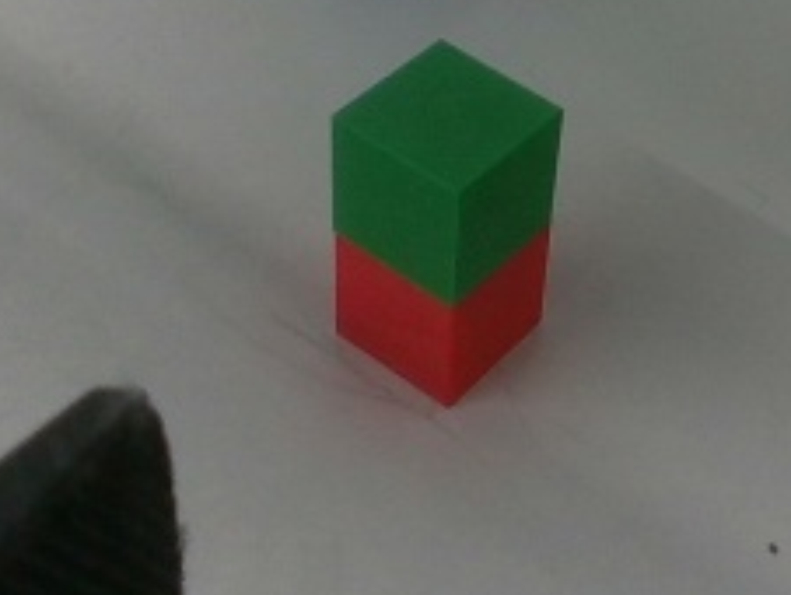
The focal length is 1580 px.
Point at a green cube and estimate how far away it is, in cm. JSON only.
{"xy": [449, 138], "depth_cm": 47.1}
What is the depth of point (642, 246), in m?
0.59
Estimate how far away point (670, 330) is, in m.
0.56
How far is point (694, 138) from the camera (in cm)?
63.7
